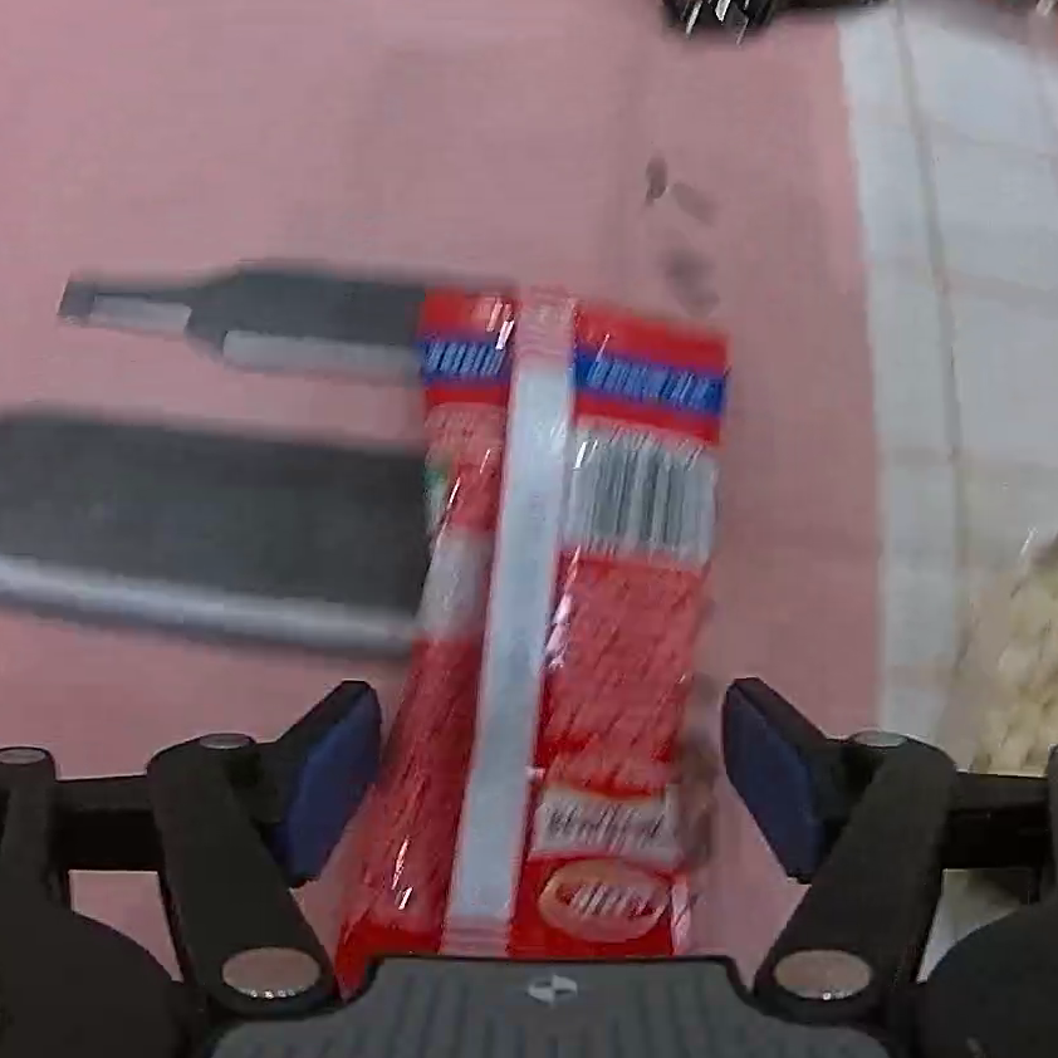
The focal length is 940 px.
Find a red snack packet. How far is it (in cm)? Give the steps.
Pixel: (520, 814)
Edges: (418, 638), (691, 658)
Apparent size = √((691 - 418)² + (658 - 638)²) = 274 px
Real size ≈ 4.8 cm
Distance from the camera = focal length × real size / apparent size = 940 × 4.8 / 274 = 16.5 cm
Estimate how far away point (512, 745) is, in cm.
15.4
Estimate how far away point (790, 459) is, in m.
0.195
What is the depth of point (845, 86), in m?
0.230
